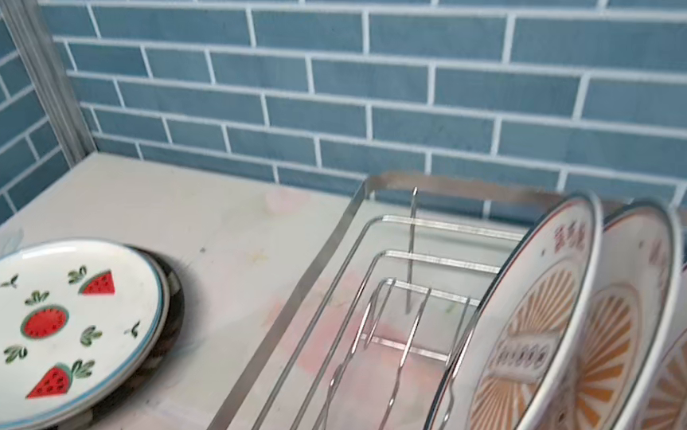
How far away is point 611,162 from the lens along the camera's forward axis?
50.8cm

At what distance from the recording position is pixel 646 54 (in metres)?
0.458

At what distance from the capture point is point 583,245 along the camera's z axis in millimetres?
243

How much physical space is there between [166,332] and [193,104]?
0.319m

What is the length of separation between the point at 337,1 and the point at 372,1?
3.3cm

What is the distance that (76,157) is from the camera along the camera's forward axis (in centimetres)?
76.1

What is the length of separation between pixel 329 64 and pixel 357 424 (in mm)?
338

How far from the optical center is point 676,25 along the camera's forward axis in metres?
0.441

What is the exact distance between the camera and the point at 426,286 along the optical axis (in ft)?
1.607

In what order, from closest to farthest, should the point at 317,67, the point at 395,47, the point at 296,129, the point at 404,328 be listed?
1. the point at 404,328
2. the point at 395,47
3. the point at 317,67
4. the point at 296,129

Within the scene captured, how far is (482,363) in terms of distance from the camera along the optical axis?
1.044 ft

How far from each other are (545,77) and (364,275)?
0.217 metres

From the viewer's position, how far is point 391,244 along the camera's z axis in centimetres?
53.6

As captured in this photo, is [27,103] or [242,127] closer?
[242,127]

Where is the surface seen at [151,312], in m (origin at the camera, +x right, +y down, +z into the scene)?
(-0.165, 0.079, 0.441)

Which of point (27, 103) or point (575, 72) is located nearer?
point (575, 72)

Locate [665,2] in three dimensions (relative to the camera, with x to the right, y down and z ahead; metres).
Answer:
(0.227, -0.137, 0.437)

